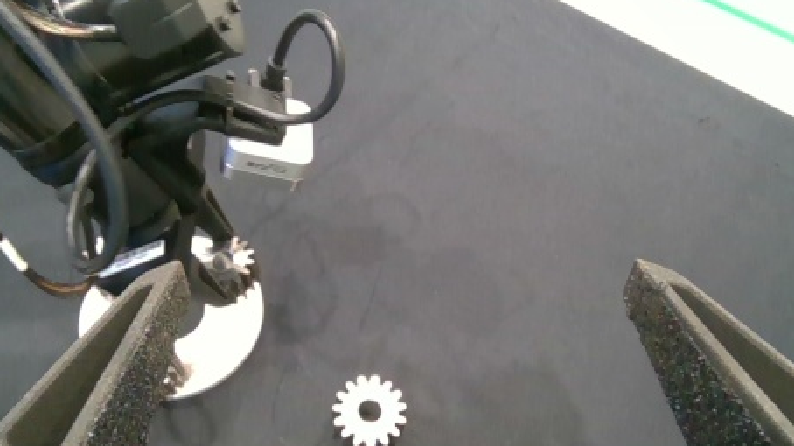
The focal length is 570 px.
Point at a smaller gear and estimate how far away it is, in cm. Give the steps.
Position in the image: (368, 410)
Edge pixels: (337, 397), (401, 430)
Apparent size = √((401 - 337)² + (430 - 397)²) = 72 px
True size ≈ 5.0 cm
Depth = focal length × true size / apparent size = 570 × 5.0 / 72 = 39.6 cm
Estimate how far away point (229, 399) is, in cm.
40.8
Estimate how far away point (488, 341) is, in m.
0.44
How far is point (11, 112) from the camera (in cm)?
24.4
